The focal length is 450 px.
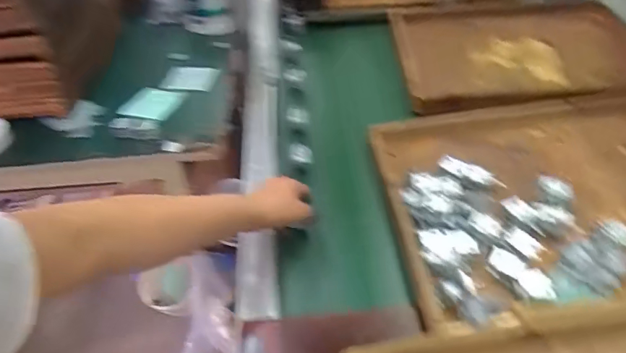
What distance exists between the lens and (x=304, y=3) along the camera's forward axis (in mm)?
1052

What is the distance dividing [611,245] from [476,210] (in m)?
0.164

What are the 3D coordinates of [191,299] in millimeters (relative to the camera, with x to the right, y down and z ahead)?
(-272, 275, 1016)

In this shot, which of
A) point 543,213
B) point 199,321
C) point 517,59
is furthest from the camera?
point 199,321

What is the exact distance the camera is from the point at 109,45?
1.136 metres

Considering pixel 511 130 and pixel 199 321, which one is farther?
pixel 199 321

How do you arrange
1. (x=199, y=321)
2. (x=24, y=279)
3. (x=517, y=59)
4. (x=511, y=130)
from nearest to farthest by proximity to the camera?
(x=24, y=279)
(x=511, y=130)
(x=517, y=59)
(x=199, y=321)

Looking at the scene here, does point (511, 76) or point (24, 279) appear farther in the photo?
point (511, 76)

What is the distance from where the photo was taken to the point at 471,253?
581 mm

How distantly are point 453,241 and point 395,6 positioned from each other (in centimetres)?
64.6

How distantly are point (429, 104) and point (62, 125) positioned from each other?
65.8 cm

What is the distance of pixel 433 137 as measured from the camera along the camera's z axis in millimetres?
782

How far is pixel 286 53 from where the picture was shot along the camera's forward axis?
1068mm

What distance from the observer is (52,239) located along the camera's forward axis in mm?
379

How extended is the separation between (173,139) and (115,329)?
2.592ft

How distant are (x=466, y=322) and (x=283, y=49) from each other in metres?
0.747

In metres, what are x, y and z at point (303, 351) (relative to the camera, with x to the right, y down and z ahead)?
(-0.011, 0.200, 0.522)

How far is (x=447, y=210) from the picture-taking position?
61.6 cm

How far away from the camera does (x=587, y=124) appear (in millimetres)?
725

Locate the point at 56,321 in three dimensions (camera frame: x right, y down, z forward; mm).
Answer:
(-731, 412, 1293)

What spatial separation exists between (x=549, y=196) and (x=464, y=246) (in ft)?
0.483

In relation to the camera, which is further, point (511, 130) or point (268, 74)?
point (268, 74)

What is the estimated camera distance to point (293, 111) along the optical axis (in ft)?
2.738
